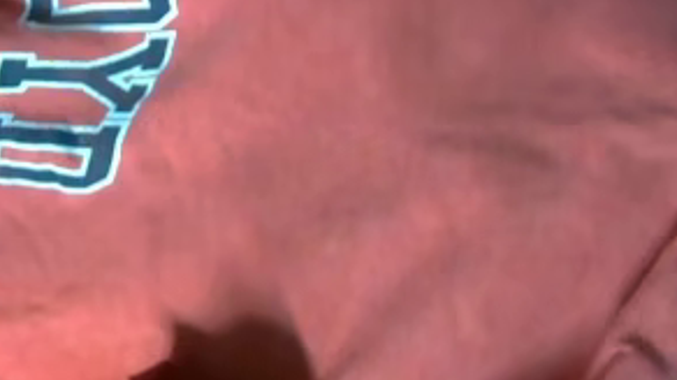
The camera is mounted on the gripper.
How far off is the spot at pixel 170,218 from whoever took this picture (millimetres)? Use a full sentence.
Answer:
The estimated depth of the spot at pixel 170,218 from the camera is 203 mm.
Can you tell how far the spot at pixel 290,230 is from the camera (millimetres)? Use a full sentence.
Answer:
The camera depth at the spot at pixel 290,230 is 198 mm.
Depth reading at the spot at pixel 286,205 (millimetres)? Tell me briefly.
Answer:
The spot at pixel 286,205 sits 197 mm from the camera.
